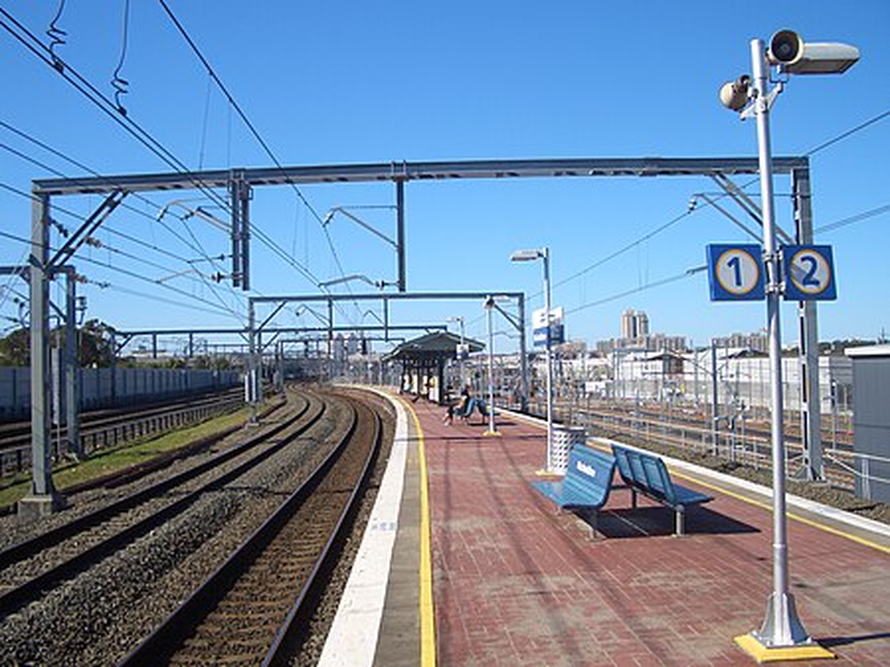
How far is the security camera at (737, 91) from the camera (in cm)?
555.1
